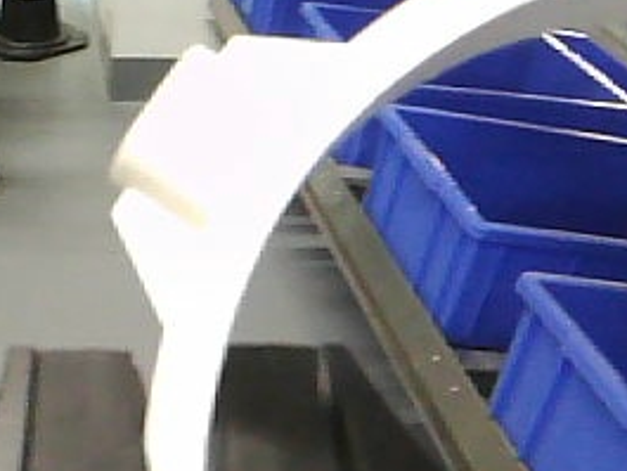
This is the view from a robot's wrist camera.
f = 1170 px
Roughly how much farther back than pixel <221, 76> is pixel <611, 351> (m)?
1.18 m
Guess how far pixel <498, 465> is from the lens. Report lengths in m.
1.33 m
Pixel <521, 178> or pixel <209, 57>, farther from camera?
pixel <521, 178>
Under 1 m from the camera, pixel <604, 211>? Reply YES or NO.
NO
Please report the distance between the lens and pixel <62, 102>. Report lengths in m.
2.72 m
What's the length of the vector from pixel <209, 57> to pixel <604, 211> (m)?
1.70 m
